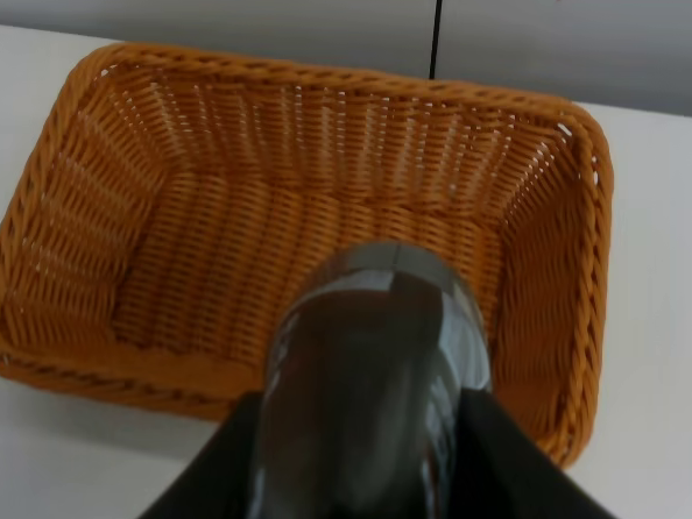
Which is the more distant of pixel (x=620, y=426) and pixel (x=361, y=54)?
pixel (x=361, y=54)
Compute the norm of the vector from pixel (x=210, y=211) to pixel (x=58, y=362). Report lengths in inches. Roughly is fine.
6 inches
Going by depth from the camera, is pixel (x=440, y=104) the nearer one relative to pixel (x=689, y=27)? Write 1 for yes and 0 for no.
1
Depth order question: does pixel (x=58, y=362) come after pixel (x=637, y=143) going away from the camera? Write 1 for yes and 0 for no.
0
